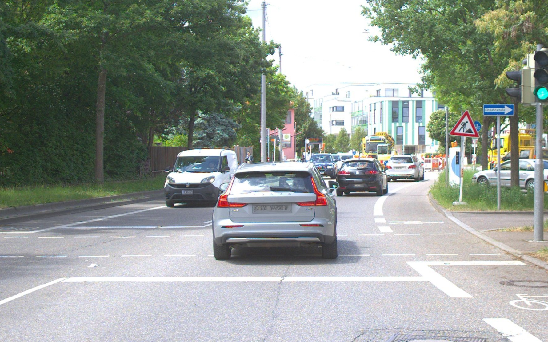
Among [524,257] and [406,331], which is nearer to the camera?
[406,331]

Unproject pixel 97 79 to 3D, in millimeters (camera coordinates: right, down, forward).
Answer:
(-7006, -3614, 41688)

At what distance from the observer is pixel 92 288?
12.5m

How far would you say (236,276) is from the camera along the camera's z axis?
1373 centimetres

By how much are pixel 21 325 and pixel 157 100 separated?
134 feet

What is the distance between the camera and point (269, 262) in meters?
15.6

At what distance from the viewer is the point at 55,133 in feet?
139

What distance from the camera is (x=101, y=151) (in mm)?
46460

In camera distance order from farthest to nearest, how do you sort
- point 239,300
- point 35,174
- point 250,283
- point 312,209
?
point 35,174 > point 312,209 > point 250,283 > point 239,300

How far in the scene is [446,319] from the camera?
393 inches

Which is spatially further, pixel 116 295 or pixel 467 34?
pixel 467 34

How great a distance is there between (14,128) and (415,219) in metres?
19.5

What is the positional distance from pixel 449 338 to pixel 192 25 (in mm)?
30250

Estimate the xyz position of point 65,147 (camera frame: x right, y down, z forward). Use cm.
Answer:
(-864, -98, 4351)

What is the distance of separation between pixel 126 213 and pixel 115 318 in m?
18.9

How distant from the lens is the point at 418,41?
28.8 metres

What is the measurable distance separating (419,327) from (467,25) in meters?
22.3

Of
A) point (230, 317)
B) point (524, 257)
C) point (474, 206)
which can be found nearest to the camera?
point (230, 317)

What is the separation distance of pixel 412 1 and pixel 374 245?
42.8 ft

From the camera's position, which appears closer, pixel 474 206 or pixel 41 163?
pixel 474 206

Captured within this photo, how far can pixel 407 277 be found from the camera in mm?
13489

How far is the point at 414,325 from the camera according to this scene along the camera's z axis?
963 centimetres

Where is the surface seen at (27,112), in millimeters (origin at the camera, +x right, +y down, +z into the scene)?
(-9789, -2312, 41790)
